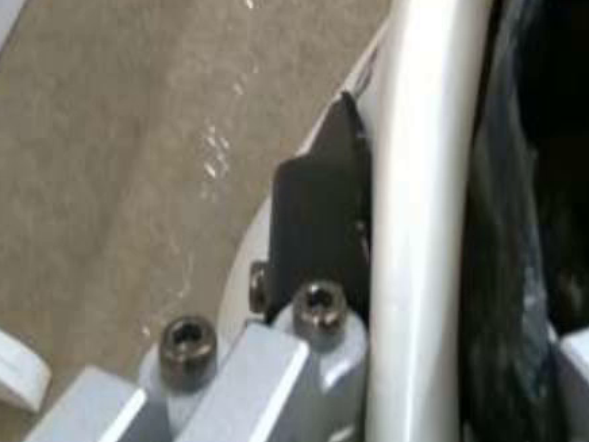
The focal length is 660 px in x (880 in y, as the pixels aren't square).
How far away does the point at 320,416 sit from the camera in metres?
0.09

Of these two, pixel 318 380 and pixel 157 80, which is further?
pixel 157 80

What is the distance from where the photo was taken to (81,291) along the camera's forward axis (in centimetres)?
54.9

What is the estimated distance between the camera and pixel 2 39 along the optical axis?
591 millimetres

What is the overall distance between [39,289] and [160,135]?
0.15 meters

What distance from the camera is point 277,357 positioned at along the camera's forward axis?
8.5 cm

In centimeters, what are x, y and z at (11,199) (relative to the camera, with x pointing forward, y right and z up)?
(56.3, -23.9, 1.4)

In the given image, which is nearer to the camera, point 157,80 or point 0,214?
point 0,214

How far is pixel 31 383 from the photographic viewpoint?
1.620 ft

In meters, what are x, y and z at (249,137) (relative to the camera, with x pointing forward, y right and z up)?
(0.631, -0.043, 0.061)

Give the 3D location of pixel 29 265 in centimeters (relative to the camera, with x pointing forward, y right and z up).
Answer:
(54.7, -21.7, -2.7)

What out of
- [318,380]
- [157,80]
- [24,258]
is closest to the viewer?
[318,380]

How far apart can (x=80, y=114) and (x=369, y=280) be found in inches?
21.78

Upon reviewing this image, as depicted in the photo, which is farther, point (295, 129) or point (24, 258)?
point (295, 129)

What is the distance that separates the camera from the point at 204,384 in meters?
0.09

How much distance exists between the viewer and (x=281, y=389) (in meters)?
0.08

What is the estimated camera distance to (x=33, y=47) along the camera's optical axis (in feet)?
2.02

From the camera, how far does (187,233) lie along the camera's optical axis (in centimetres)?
58.6

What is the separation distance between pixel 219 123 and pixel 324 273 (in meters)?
0.54

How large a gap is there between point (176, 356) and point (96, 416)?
0.01 m

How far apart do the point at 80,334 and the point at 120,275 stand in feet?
0.16

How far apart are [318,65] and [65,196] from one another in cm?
26.7

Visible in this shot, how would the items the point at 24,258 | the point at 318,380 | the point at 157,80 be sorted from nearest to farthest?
the point at 318,380 → the point at 24,258 → the point at 157,80
